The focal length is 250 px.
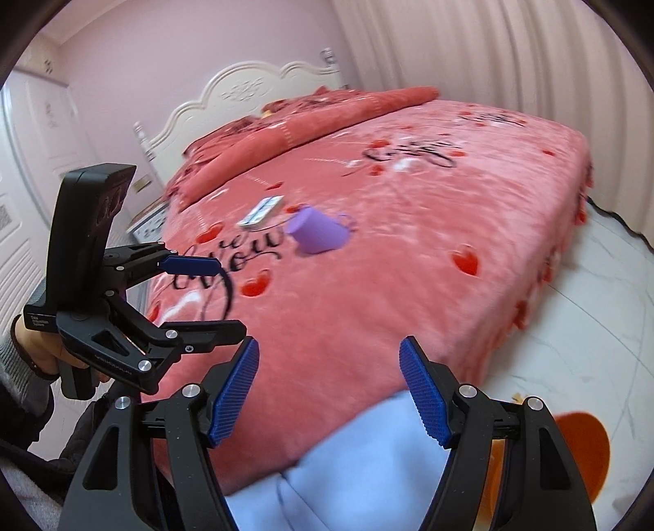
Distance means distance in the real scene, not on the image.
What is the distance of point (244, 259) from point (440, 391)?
408 mm

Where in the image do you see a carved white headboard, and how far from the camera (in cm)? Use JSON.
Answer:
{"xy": [245, 94], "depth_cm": 163.3}

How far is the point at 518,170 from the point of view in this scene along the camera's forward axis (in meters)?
0.40

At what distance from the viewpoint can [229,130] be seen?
1637 mm

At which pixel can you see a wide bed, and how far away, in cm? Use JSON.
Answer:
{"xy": [408, 253], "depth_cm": 32.4}

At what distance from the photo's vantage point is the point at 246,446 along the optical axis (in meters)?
0.21

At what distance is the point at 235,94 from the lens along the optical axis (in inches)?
62.60

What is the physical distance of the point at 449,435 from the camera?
62 millimetres

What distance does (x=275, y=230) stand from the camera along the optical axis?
47.1cm

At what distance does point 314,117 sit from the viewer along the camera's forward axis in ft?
3.23

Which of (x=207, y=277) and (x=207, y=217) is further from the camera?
(x=207, y=217)

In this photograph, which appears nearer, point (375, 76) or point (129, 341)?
point (129, 341)

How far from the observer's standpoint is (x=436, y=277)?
292 mm

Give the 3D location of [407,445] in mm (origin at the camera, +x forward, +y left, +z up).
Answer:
(179, -72, -148)

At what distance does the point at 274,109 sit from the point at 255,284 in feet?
6.49

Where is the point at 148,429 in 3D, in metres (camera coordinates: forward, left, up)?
(0.061, 0.064, -0.055)

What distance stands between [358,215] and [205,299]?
0.957 ft

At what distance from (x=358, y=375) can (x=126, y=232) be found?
6.496ft

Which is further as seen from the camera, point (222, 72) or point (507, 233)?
point (222, 72)
